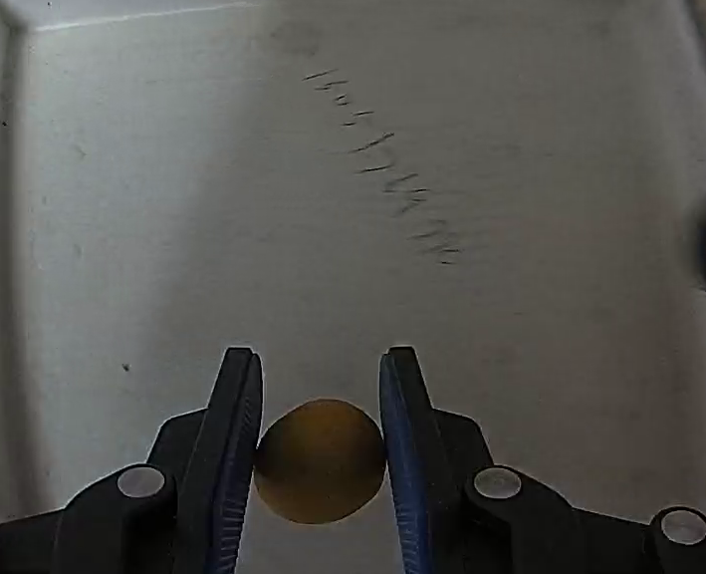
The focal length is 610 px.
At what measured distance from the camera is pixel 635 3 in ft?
0.57

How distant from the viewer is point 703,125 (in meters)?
0.16

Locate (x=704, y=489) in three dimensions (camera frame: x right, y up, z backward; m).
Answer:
(0.111, -0.067, -0.165)

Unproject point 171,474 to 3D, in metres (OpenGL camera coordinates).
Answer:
(-0.026, -0.028, -0.083)

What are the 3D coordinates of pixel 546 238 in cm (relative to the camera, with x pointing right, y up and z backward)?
(5.4, 1.3, -16.6)

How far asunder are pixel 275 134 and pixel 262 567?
116 mm

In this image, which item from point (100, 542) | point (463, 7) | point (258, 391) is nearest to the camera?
point (100, 542)

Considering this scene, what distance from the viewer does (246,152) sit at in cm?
16.0

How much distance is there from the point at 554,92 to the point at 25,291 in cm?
16.3

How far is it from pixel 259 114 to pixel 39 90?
2.63 inches

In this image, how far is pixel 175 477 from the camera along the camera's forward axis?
8.8cm

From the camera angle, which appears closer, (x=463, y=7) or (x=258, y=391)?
(x=258, y=391)

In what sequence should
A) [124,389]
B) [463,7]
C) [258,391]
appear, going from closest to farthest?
[258,391]
[124,389]
[463,7]

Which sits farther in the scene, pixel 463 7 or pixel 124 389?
pixel 463 7

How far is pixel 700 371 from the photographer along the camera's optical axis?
168 mm

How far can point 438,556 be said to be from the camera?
0.08 metres

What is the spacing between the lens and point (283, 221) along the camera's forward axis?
0.16 m

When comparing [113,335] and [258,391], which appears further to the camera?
[113,335]

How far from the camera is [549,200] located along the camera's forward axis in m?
0.17

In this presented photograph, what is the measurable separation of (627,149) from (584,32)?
0.134 feet

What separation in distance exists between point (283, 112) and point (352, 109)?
19mm

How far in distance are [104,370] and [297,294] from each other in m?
0.06

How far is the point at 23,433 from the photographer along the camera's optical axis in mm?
143
